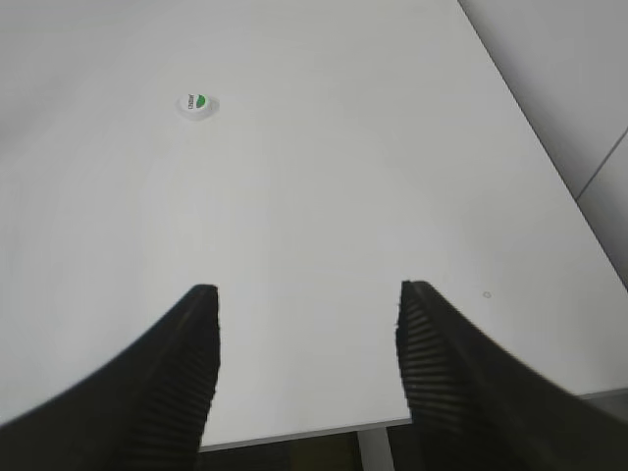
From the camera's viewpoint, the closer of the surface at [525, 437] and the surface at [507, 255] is the surface at [525, 437].
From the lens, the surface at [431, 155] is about four hundred eighty-four millimetres away.
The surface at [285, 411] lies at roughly three hundred thirty-six millimetres from the camera.
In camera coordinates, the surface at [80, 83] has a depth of five hundred twenty-one millimetres.
